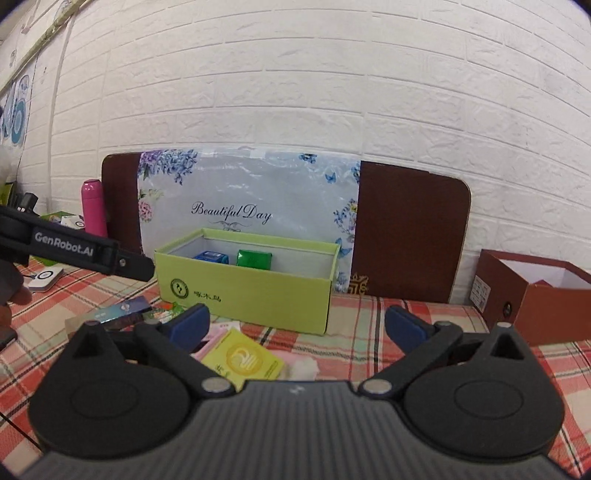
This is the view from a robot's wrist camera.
Is the yellow packet seen at <244, 360> or is pixel <156, 359> the farther one from the camera? The yellow packet seen at <244, 360>.
How far away from the viewer does pixel <158, 84> sit? 513 mm.
Which is closer: pixel <343, 51>, pixel <156, 114>? Pixel <343, 51>.
How far from the camera would you say pixel <383, 445> is? 38 mm.
